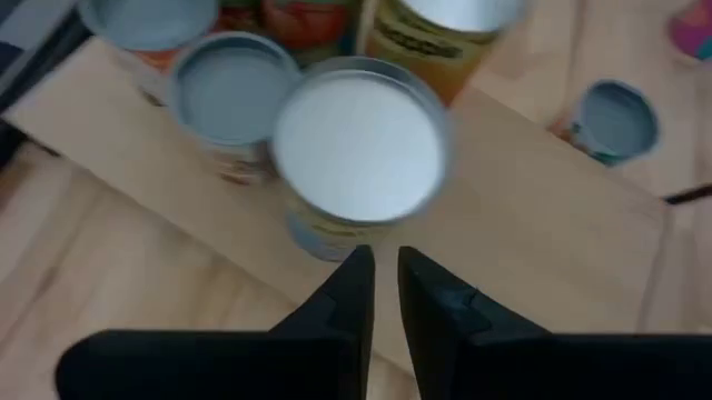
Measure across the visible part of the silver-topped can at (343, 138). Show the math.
Real span ≈ 6.2 cm
Edges: (301, 81), (402, 218)
Span in the image = √((402 - 301)² + (218 - 81)²) = 170 px
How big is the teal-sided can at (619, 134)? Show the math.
Real span ≈ 6.1 cm
Edges: (581, 98), (641, 155)
Span in the image = √((641 - 581)² + (155 - 98)²) = 83 px
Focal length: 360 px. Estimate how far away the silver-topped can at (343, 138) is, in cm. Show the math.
Depth = focal length · real span / span in the image = 360 · 6.2 / 170 = 13.1 cm
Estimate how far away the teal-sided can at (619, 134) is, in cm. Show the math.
Depth = focal length · real span / span in the image = 360 · 6.1 / 83 = 26.5 cm
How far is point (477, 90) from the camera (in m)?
0.269
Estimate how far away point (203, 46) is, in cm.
17.8
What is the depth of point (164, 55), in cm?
17.7
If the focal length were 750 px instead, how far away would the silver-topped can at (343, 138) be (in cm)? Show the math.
Depth = focal length · real span / span in the image = 750 · 6.2 / 170 = 27.4 cm
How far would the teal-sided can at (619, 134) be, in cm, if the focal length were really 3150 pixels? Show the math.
Depth = focal length · real span / span in the image = 3150 · 6.1 / 83 = 231.5 cm
